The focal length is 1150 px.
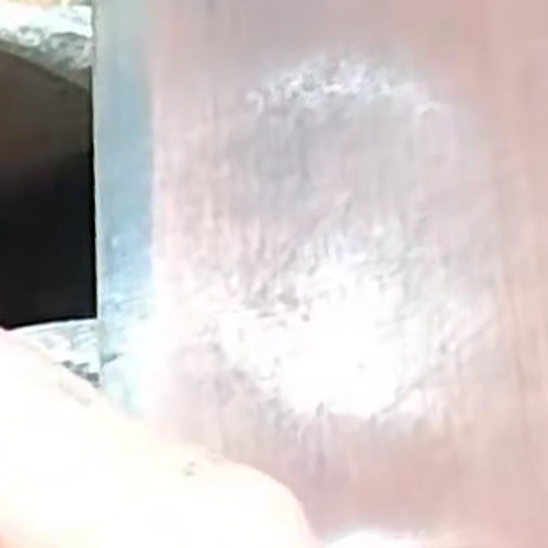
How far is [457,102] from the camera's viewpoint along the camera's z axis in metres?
0.31

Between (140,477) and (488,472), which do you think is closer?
(140,477)

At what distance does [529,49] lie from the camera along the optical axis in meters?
0.32

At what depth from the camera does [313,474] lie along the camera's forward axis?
10.85 inches

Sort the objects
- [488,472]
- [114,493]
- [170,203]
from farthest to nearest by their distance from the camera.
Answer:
[170,203], [488,472], [114,493]

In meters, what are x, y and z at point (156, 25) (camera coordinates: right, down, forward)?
(-0.033, -0.069, 0.322)

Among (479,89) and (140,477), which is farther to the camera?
(479,89)

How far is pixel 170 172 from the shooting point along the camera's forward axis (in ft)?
1.01

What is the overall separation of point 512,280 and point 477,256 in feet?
0.04

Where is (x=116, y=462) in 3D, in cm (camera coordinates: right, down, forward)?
(-3.0, 3.7, 22.3)

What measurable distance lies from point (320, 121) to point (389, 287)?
2.05 inches

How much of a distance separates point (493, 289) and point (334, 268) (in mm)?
41

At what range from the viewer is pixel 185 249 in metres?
0.30

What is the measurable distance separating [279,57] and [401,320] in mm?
83

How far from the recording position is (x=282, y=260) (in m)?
0.30

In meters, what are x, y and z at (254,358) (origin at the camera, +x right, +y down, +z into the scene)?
(-0.005, 0.021, 0.287)

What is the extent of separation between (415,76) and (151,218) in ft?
0.27

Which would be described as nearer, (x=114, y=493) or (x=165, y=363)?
(x=114, y=493)

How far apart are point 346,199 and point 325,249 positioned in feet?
0.05

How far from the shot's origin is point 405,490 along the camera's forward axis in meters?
0.27

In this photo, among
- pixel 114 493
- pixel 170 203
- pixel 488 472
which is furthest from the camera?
pixel 170 203

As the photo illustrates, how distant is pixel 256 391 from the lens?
11.14 inches

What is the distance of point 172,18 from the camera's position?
12.65 inches
